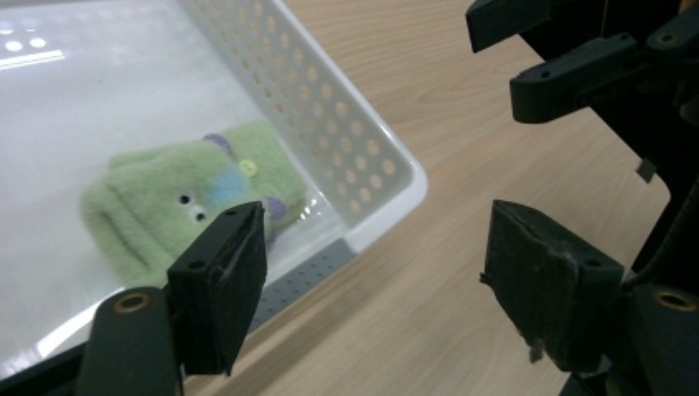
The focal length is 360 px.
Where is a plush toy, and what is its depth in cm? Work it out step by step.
Position in the image: (168, 185)
Edge pixels: (93, 240), (287, 159)
Span in pixels = sqrt((287 - 93)^2 + (240 - 159)^2) = 210 px
Actual span ≈ 10.5 cm
Depth = focal length * actual span / span in pixels = 360 * 10.5 / 210 = 18.0 cm
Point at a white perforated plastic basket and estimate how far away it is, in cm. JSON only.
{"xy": [132, 75], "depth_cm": 25.2}
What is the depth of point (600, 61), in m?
0.128
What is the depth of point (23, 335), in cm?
16.5
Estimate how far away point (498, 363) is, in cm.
24.8
